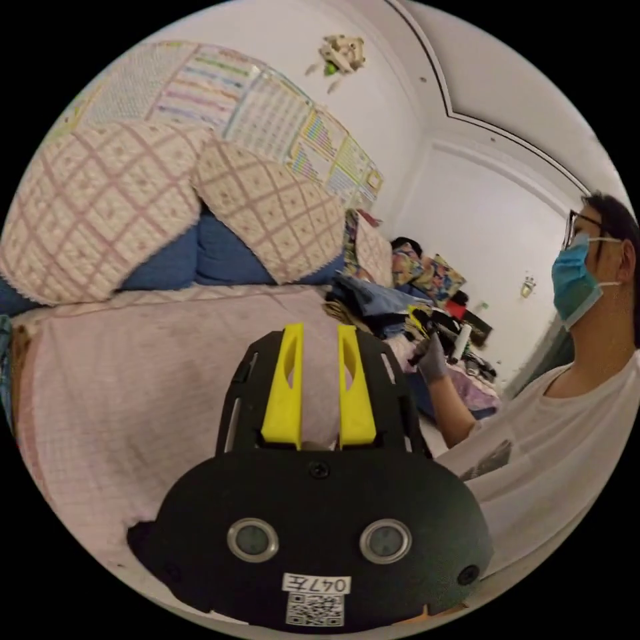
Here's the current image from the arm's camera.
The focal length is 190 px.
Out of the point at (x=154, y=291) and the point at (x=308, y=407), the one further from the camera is the point at (x=154, y=291).
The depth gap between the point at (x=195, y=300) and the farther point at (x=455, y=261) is 221.7 cm.
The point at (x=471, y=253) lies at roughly 285.6 cm from the camera.
